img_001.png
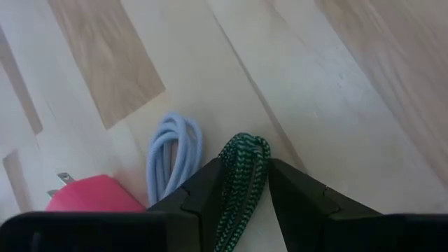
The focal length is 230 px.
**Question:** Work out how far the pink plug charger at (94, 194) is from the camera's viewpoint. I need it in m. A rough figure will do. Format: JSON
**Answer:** {"answer_m": 0.10}

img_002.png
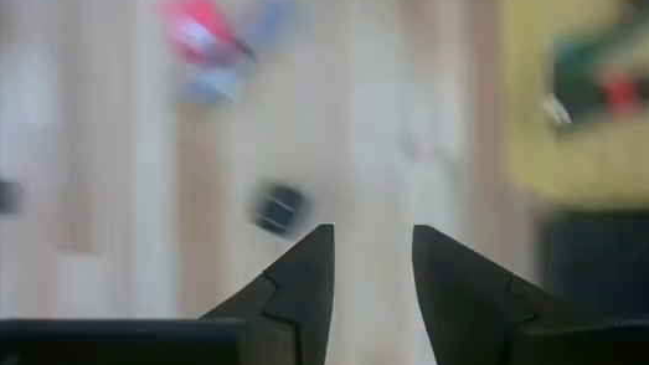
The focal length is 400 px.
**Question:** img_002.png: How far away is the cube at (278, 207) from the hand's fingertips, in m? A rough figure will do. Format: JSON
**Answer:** {"answer_m": 0.16}

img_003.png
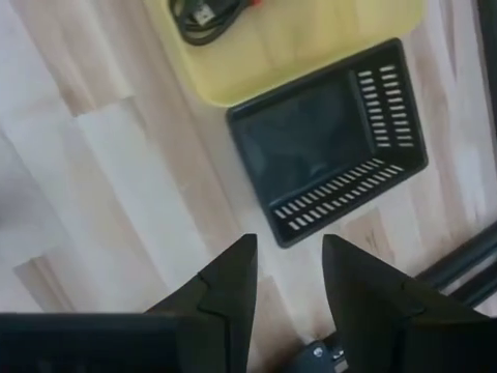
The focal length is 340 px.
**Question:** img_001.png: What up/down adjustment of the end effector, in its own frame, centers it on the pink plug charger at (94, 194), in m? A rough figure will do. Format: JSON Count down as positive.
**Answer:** {"down_m": 0.01}

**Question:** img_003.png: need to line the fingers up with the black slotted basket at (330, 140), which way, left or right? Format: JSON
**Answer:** {"answer": "right"}

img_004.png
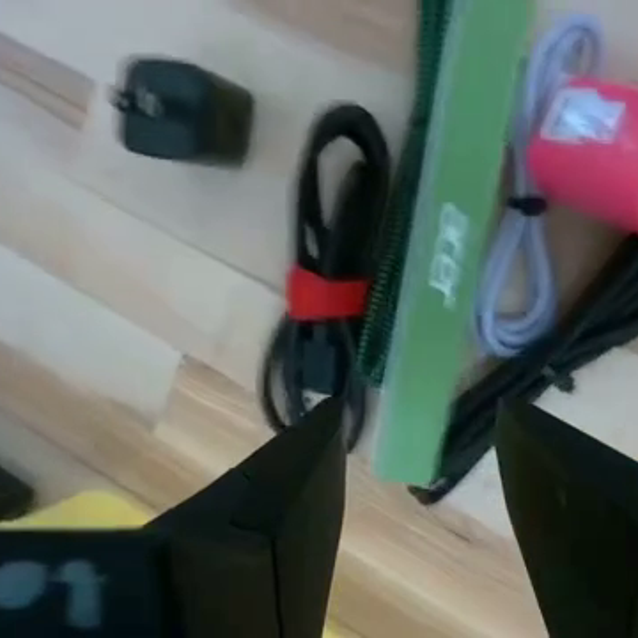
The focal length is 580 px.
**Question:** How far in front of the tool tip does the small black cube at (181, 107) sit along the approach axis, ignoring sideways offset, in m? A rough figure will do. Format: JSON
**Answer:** {"answer_m": 0.10}

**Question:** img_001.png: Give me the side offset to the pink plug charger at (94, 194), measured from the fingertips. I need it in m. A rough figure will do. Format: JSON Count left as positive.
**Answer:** {"left_m": 0.07}

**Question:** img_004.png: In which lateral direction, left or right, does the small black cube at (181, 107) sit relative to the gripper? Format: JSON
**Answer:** {"answer": "left"}

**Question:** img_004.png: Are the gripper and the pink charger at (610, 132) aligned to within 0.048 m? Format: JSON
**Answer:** {"answer": false}

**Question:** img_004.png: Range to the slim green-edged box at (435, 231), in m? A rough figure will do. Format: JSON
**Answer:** {"answer_m": 0.13}

